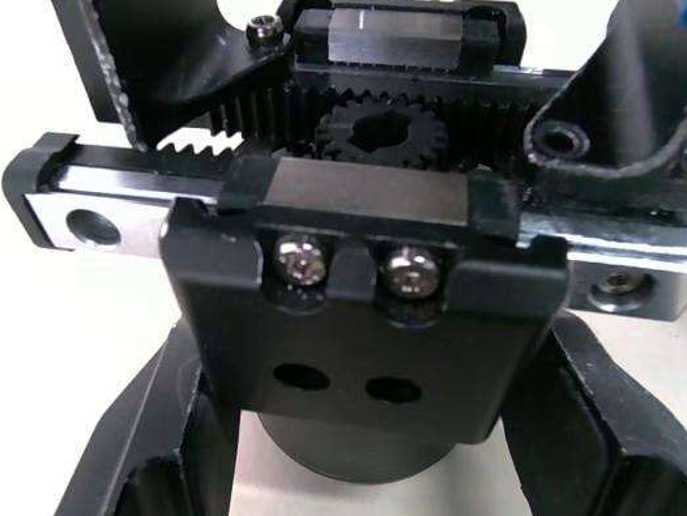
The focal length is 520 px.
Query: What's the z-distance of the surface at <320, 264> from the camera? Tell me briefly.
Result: The camera is 5.5 cm from the surface at <320, 264>.
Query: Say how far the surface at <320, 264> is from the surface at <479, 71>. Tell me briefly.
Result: Approximately 3.9 cm.
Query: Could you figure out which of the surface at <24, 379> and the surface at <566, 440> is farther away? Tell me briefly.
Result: The surface at <24, 379> is the farther one.
